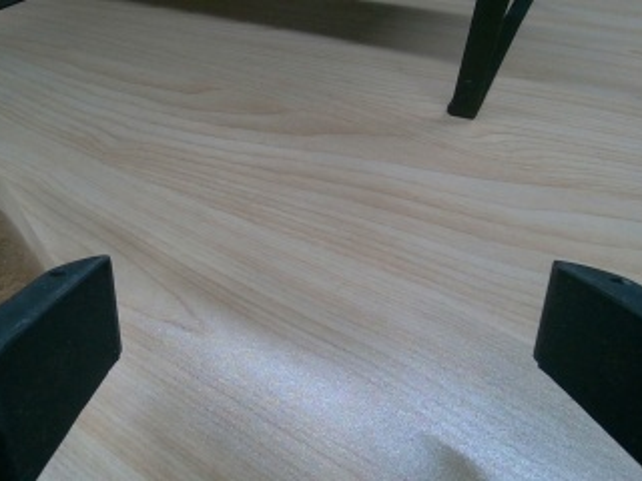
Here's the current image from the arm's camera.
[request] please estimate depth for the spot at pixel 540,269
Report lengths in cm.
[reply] 15.3 centimeters.
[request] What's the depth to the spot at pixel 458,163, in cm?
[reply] 19.3 centimeters.
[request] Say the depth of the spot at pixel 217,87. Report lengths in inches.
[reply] 9.6 inches.
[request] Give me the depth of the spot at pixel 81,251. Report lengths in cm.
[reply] 15.6 centimeters.
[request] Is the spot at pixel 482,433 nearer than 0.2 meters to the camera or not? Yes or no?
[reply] Yes.
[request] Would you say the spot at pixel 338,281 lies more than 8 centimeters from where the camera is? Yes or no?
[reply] Yes.
